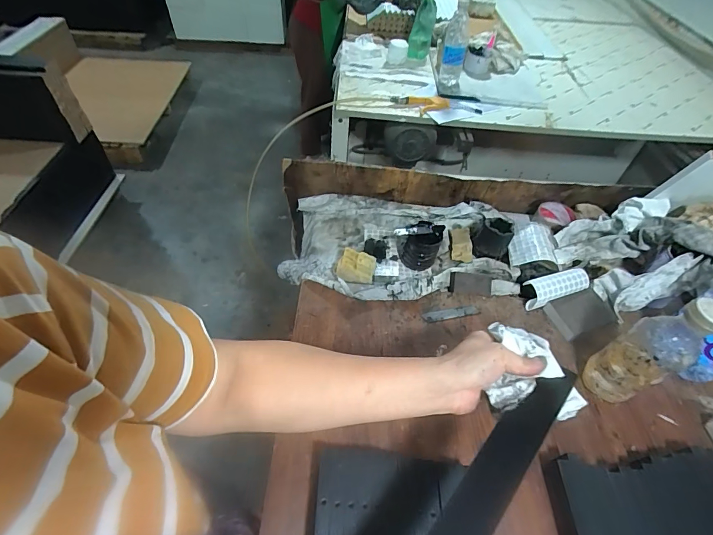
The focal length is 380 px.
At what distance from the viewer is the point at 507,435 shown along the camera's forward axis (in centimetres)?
36.6

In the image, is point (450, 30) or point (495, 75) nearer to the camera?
point (450, 30)

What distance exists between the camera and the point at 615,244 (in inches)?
28.06

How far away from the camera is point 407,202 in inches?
33.28

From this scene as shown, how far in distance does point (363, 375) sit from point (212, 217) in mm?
1871

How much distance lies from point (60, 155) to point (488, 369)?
6.681 ft

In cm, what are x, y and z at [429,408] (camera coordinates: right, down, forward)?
(7.2, 13.9, 37.4)

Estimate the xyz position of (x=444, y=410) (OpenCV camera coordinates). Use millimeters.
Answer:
(88, 144, 381)

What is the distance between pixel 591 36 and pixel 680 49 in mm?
338

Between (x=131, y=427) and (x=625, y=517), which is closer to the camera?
(x=131, y=427)

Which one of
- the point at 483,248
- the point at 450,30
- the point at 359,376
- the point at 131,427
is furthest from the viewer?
the point at 450,30

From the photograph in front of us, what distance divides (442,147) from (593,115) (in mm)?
537

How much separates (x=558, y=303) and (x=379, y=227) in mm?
355

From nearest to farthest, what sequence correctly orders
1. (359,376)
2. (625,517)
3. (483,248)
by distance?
(359,376) → (625,517) → (483,248)

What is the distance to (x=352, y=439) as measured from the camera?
19.77 inches

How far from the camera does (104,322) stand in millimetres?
220

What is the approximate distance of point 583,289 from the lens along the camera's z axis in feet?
2.183

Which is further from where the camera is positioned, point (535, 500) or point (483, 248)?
point (483, 248)

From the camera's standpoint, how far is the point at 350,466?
45.0 cm

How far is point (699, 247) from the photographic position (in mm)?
587

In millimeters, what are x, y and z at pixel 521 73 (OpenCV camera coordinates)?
(525, -616, 1204)

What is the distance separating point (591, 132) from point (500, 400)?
3.222 feet

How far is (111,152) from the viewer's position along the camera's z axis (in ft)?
7.228
